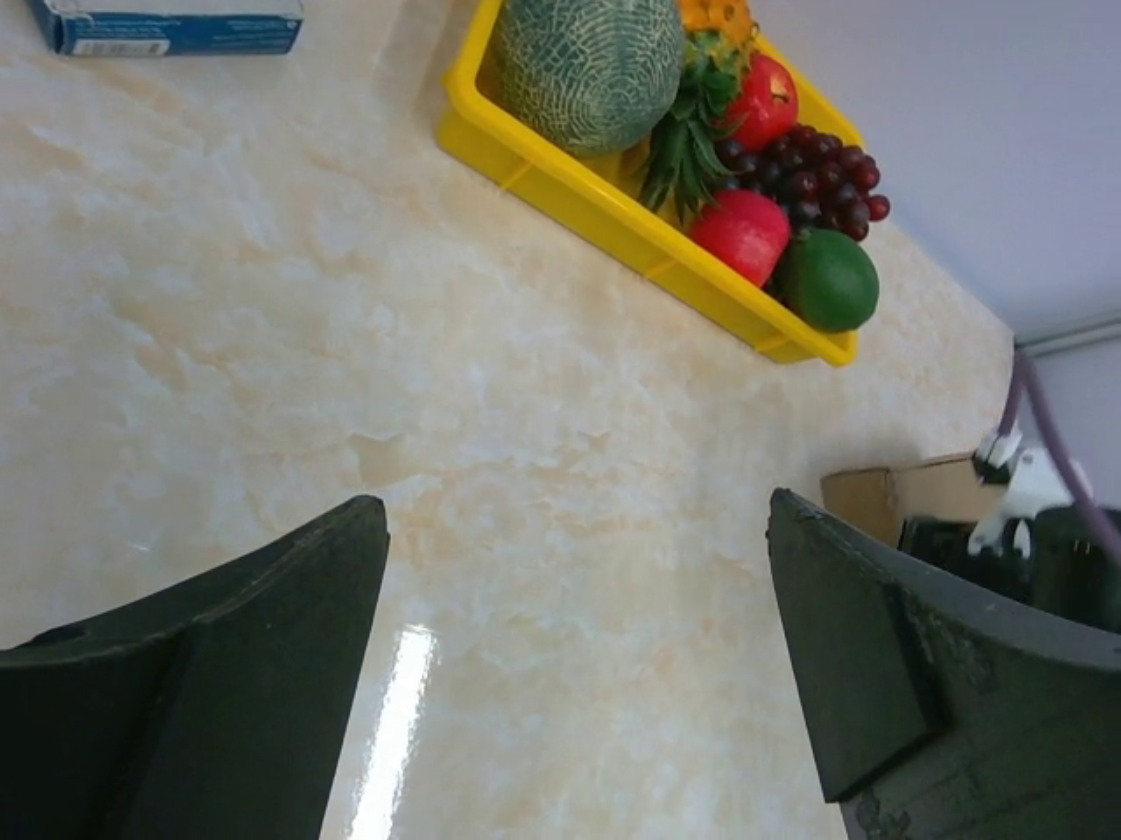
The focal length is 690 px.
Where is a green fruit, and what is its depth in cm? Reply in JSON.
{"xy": [827, 280], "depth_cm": 48.2}
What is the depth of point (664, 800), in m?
0.434
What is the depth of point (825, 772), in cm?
11.3
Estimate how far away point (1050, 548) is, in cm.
34.8
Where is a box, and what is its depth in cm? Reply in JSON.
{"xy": [274, 27], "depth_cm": 35.1}
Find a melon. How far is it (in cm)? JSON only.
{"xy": [589, 69], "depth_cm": 38.1}
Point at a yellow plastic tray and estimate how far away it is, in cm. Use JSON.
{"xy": [585, 193], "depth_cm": 41.7}
